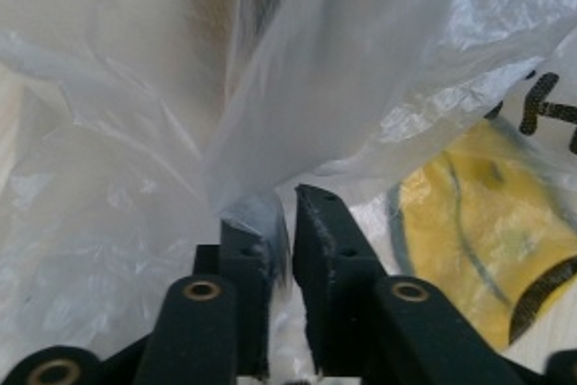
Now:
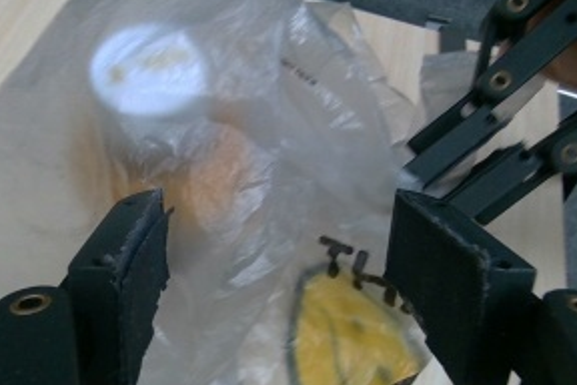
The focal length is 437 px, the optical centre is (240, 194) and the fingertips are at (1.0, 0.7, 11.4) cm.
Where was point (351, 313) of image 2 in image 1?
[482, 151]
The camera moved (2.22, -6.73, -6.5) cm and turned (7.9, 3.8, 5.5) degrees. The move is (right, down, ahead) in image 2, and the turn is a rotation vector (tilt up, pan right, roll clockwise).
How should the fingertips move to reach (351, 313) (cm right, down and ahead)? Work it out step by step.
Same point in image 1: (482, 151)
Lens distortion: small
Corrected for the turn = (482, 151) rotated by (-7.9, -3.8, -5.5) degrees = (442, 191)
Parallax in y = 191 − 313 = -122 px
Pixels from centre = 191 − 194 = -3 px
Depth = (focal length × move down − pixels from centre × move ahead) ÷ parallax = (437 × (-6.73) − (-3) × (-6.5)) ÷ (-122) = (-2941.01 − 19.5) ÷ (-122) = -2960.51 ÷ (-122) = 24.3 cm
Right of the camera = (x − centre x) × depth ÷ focal length = (351 − 240) × 24.3 ÷ 437 = 6.2 cm
Down from the camera = (y − centre y) × depth ÷ focal length = (313 − 194) × 24.3 ÷ 437 = 6.6 cm
From the fingertips = (right, down, depth) − fingertips = (6.2, 6.6, 24.3) − (1.0, 0.7, 11.4) = (5.2, 5.9, 12.9) cm
Would closing now pinch that exact spot? no
